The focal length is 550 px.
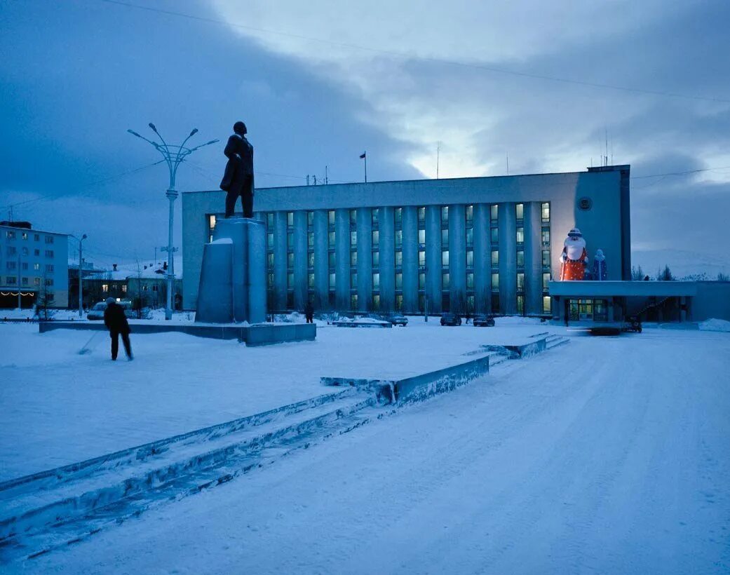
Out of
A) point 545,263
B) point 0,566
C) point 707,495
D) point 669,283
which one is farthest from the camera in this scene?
point 545,263

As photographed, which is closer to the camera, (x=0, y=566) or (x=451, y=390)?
(x=0, y=566)

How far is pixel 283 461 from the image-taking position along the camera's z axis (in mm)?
5949

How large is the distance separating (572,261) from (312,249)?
3435 cm

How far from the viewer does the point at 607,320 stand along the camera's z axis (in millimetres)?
53531

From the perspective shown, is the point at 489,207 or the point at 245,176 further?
the point at 489,207

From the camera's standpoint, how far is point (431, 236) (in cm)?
6994

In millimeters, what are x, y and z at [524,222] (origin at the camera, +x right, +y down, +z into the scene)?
(19668, -8015, 67562)

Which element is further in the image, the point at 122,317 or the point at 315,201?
the point at 315,201

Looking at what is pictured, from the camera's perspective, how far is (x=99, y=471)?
4918 mm

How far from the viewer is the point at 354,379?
371 inches

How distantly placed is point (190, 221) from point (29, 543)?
78.2 meters

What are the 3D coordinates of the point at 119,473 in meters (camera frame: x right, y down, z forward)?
(-2.21, 1.68, 4.93)

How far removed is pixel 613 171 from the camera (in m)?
64.2

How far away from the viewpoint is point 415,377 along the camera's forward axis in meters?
9.67

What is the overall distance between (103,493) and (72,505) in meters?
0.26

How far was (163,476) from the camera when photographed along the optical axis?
504 cm

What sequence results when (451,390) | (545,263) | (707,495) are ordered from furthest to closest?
(545,263) → (451,390) → (707,495)

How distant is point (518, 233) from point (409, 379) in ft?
202

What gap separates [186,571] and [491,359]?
547 inches

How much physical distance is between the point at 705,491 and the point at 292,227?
238 feet

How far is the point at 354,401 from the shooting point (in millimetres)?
8633

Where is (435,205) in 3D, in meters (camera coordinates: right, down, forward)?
(8.95, -10.52, 69.81)
